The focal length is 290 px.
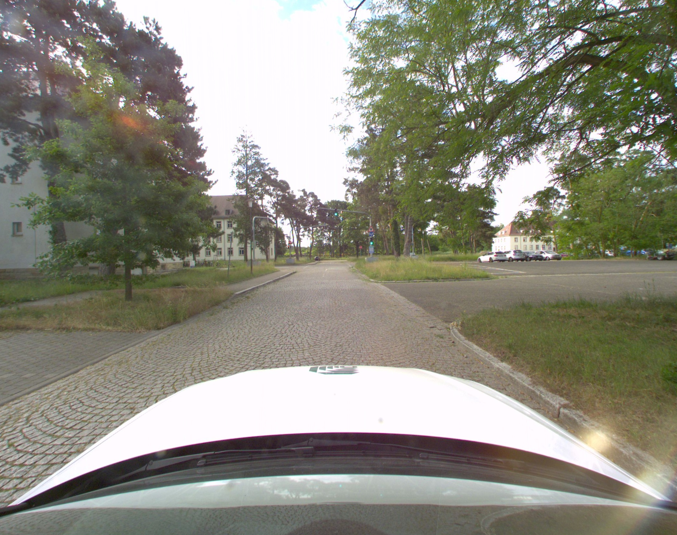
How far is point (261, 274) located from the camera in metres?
22.7

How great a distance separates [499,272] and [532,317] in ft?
53.9

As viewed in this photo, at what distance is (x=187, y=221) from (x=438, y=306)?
8115 millimetres

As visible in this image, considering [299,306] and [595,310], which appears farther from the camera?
[299,306]

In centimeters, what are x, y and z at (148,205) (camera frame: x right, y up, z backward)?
(-613, 196, -918)

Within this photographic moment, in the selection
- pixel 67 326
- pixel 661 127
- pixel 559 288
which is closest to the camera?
pixel 661 127

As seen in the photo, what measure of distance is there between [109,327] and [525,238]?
10039 millimetres

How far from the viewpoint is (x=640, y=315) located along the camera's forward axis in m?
5.44

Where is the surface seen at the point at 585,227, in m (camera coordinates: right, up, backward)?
(5.10, 0.82, -6.24)

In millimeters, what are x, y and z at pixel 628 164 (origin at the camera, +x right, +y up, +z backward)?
(7650, 2710, -7911)

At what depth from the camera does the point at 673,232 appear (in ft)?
8.03

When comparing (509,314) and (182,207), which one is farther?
(182,207)

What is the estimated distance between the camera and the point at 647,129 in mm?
2486

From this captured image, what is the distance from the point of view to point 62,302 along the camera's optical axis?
9423 mm

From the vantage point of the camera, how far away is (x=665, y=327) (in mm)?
4799

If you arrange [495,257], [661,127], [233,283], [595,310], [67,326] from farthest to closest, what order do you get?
[495,257]
[233,283]
[67,326]
[595,310]
[661,127]

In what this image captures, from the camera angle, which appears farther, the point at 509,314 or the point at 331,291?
the point at 331,291

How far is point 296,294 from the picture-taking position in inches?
464

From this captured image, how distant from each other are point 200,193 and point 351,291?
21.9 ft

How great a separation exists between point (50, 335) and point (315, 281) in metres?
11.7

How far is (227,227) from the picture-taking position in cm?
7515

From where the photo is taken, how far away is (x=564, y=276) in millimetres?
16823

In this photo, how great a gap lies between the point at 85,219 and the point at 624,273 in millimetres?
25733
